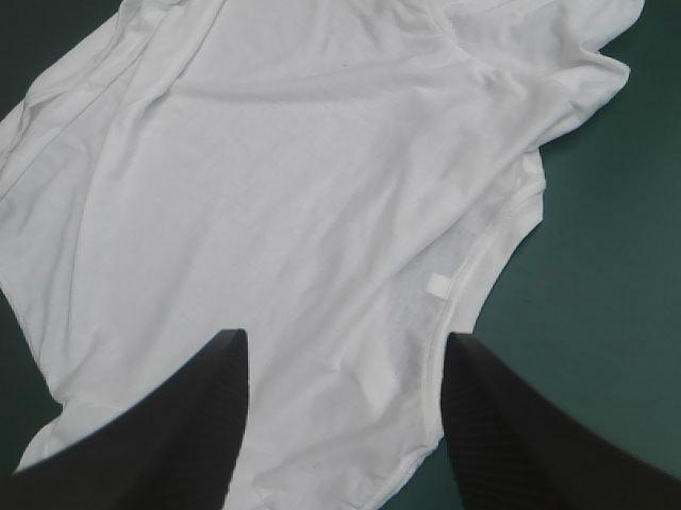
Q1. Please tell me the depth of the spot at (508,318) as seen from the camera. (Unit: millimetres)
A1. Roughly 360 mm.

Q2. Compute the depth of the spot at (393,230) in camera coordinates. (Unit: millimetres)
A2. Roughly 400 mm from the viewpoint.

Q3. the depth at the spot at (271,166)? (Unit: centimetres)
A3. The depth is 43.5 cm.

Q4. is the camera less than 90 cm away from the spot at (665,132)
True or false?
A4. True

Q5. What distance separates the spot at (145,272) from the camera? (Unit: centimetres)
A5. It's roughly 42.3 cm from the lens.

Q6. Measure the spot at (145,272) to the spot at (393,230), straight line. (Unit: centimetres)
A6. I get 20.1 cm.

